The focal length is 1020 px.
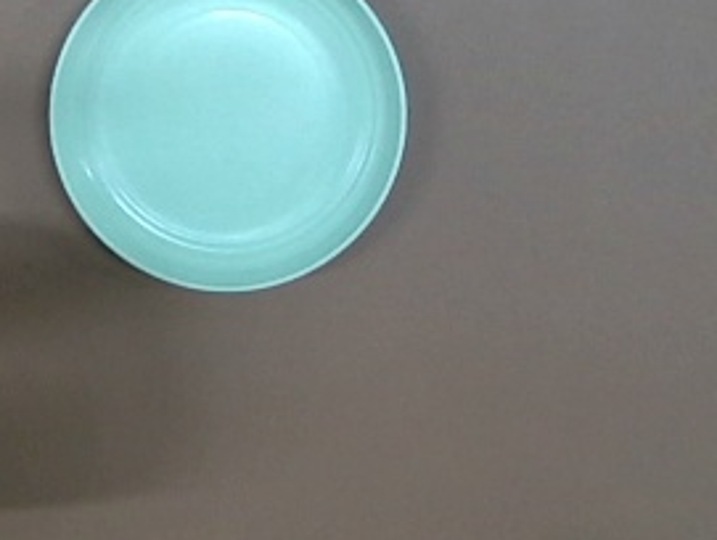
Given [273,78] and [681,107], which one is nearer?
[273,78]

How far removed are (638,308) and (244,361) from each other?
24.5 cm

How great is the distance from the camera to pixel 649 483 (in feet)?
2.290

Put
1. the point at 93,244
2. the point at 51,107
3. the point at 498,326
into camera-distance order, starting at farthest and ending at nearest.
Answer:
the point at 498,326
the point at 93,244
the point at 51,107

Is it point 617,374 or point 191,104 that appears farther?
point 617,374

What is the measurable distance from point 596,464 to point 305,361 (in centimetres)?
20.2

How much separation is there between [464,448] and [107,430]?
22.8 centimetres

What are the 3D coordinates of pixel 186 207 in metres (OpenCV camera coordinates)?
(-0.102, -0.037, 0.594)

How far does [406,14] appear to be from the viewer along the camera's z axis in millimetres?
584

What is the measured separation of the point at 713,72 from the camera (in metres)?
0.619

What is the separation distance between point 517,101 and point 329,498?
27.8 cm

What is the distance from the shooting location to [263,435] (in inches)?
25.72

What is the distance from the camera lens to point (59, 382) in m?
0.625

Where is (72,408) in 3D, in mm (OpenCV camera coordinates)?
(-180, 88, 631)

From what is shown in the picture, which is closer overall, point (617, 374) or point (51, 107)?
point (51, 107)

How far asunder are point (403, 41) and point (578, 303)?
19.6 centimetres

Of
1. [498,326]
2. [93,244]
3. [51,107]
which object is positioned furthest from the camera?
[498,326]

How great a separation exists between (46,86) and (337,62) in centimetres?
16.8

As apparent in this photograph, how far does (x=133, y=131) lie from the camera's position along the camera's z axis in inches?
22.63

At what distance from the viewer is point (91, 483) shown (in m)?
0.648

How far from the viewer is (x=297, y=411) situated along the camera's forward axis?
0.651 m

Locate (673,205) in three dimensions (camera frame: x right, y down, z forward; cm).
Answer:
(18.6, -4.0, 64.1)

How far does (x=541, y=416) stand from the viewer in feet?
2.209
